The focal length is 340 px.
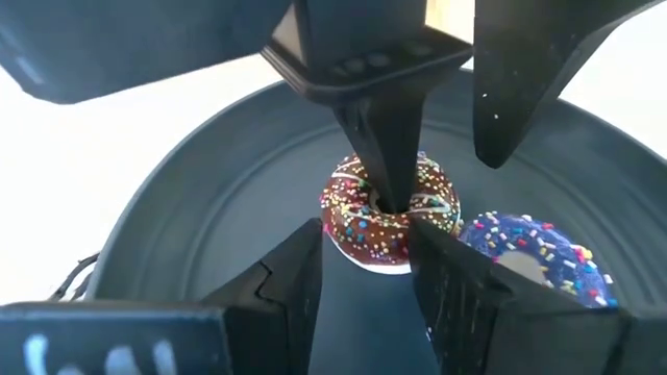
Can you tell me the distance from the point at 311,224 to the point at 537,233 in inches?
2.87

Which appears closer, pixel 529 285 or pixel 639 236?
pixel 529 285

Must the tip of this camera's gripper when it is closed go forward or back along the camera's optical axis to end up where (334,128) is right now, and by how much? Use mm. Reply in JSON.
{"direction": "forward", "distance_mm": 41}

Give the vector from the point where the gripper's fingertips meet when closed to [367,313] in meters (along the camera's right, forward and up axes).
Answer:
(0.001, 0.002, -0.023)

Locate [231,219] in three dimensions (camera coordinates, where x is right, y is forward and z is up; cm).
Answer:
(-3.7, 12.5, -1.2)

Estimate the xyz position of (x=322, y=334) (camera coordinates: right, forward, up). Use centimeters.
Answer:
(-0.3, 10.8, -4.7)

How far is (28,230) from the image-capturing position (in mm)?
148

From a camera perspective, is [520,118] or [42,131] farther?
[42,131]

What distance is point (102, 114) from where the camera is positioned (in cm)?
19.6

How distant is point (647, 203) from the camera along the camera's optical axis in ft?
0.385

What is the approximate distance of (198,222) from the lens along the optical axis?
0.394ft

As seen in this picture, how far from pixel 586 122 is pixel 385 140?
101 mm

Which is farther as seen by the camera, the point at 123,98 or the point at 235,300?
the point at 123,98

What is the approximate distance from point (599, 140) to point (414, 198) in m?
0.079

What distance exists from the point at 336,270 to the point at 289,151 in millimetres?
53

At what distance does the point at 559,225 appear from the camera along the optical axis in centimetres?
12.3

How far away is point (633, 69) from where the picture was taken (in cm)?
21.3

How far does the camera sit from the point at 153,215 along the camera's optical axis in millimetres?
114

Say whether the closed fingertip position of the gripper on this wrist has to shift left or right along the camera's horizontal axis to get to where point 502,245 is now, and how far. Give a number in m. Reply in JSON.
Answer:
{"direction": "right", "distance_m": 0.043}

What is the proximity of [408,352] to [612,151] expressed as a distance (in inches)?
4.22

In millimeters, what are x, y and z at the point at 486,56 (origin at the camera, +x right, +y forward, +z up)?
(55, 122, 47)

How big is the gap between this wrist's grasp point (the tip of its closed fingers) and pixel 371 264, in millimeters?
9

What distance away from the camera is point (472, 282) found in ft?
0.226

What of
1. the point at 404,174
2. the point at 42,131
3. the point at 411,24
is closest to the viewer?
the point at 411,24

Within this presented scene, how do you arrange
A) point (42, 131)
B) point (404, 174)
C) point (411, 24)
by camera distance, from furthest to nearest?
1. point (42, 131)
2. point (404, 174)
3. point (411, 24)

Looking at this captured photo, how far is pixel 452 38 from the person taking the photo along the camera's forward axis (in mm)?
65

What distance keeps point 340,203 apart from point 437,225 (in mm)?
33
